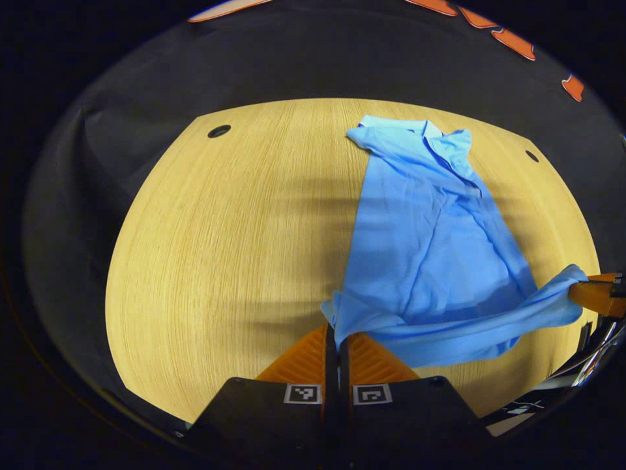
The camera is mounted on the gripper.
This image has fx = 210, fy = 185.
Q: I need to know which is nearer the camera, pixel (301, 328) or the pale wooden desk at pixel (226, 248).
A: pixel (301, 328)
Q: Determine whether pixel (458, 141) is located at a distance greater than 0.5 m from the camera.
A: Nope.
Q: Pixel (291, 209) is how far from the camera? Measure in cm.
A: 26.4
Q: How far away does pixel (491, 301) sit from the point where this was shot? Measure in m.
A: 0.168
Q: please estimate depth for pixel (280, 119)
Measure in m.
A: 0.387
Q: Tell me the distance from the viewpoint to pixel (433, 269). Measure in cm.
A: 19.9
